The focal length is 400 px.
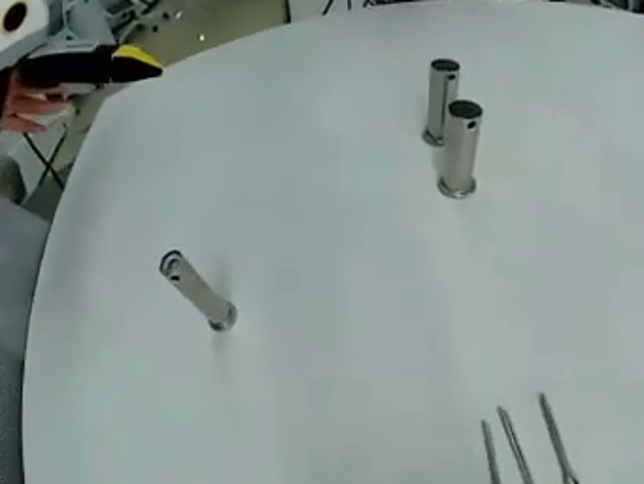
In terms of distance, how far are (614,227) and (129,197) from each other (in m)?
0.39

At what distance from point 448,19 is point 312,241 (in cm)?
35.9

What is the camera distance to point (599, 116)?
11.21 inches

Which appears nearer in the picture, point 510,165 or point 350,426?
point 350,426

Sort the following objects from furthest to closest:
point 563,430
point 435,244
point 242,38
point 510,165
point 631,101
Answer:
1. point 242,38
2. point 631,101
3. point 510,165
4. point 435,244
5. point 563,430

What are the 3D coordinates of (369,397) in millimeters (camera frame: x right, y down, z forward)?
(22, 77, 188)

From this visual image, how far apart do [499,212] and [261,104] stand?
240mm

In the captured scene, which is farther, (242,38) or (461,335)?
(242,38)

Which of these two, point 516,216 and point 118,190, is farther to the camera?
point 118,190

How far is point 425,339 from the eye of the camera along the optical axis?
0.653 feet

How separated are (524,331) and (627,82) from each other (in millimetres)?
339

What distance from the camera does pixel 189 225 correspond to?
11.35 inches

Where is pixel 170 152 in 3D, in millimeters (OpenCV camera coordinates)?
(-145, -89, 355)

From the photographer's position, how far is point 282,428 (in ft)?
0.62

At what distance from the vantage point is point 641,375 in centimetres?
15.7

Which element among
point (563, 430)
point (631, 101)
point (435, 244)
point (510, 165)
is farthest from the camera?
point (631, 101)

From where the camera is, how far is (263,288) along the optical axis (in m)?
0.24

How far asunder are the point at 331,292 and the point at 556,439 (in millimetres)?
146

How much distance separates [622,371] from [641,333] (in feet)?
0.10

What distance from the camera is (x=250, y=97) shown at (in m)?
0.38

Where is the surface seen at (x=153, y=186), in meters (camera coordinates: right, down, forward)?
(-0.150, -0.054, 0.331)

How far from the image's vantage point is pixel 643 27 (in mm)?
415

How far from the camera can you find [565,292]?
19.6 centimetres
